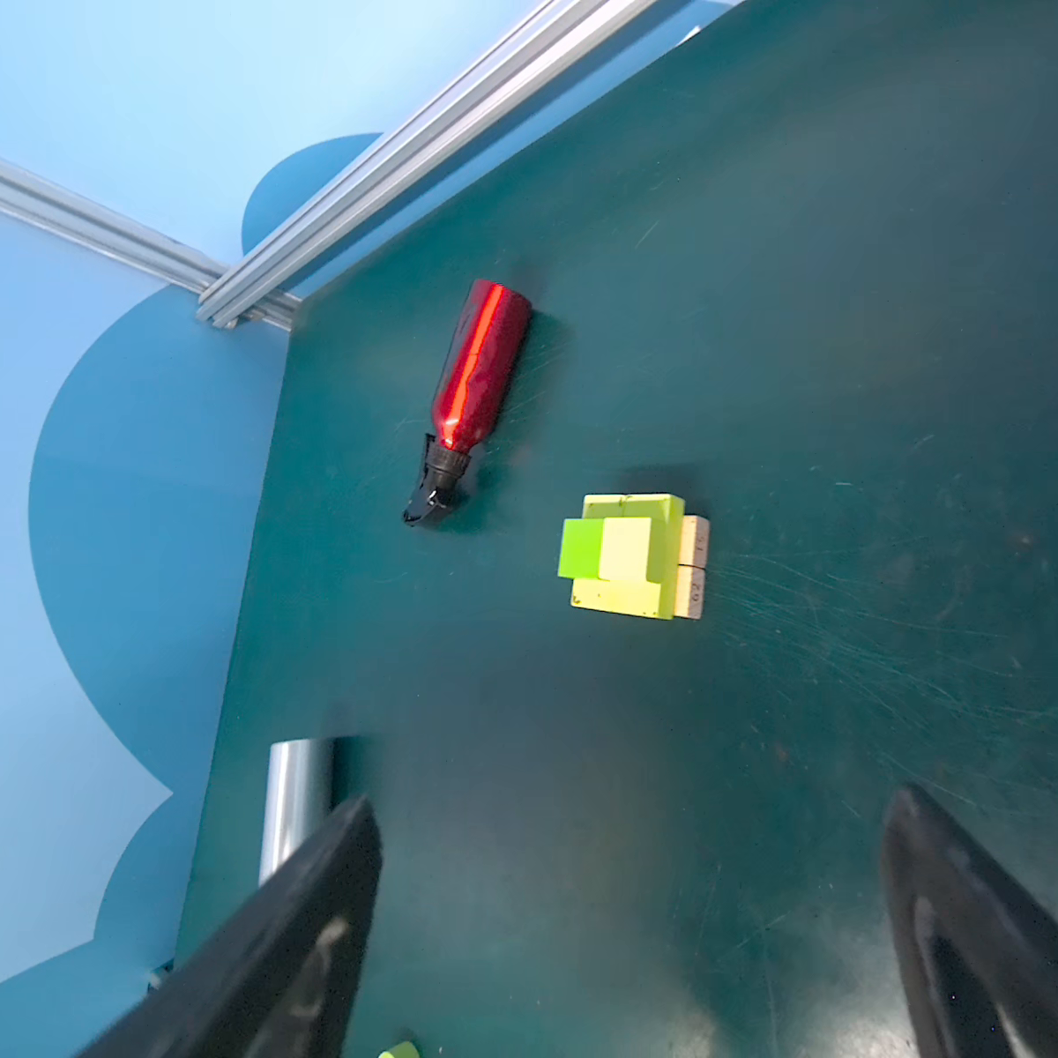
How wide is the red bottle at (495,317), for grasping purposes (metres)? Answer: about 0.046 m
